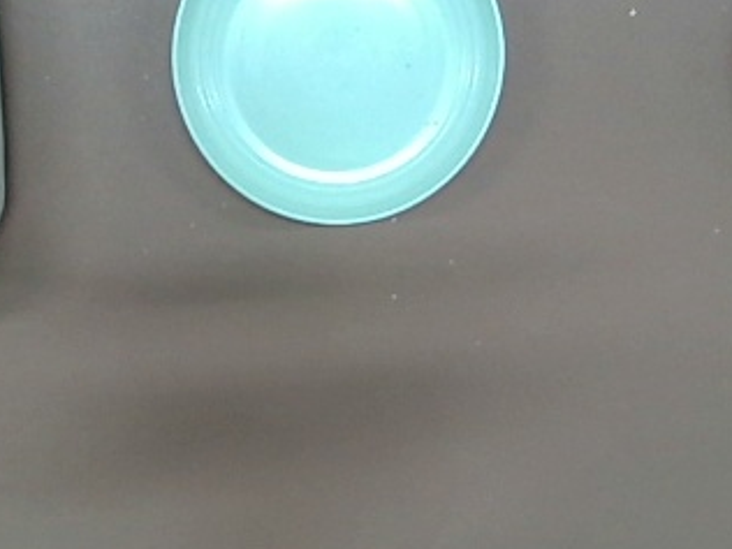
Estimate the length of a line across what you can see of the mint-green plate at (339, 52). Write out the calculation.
Real size: about 19.9 cm
Edges: (174, 55), (503, 55)
Size in the image = 503 - 174 = 329 px
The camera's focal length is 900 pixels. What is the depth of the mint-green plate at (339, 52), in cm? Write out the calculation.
Distance from the camera = focal length * real size / size in the image = 900 * 19.9 / 329 = 54.4 cm
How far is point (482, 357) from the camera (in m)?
0.61
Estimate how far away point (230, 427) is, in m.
0.61
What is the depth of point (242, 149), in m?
0.56
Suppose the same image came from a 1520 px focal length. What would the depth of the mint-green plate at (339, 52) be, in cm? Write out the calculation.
Distance from the camera = focal length * real size / size in the image = 1520 * 19.9 / 329 = 91.9 cm
